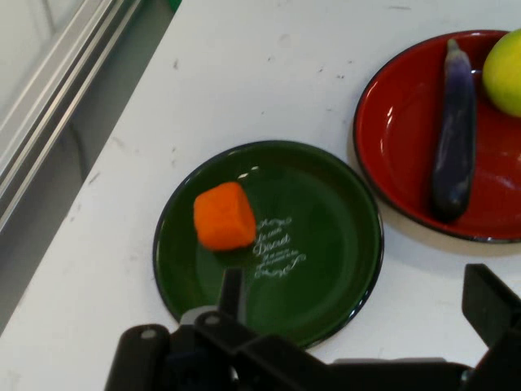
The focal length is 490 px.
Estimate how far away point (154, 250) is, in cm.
49.3
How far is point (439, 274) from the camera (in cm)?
45.1
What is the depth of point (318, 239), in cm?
48.8
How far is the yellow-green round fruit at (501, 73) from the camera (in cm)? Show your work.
Actual size ≈ 6.9 cm
Endpoints: (501, 38), (501, 110)
Apparent size = 110 − 38 = 72 px
Depth = focal length × actual size ÷ apparent size = 490 × 6.9 ÷ 72 = 47.0 cm
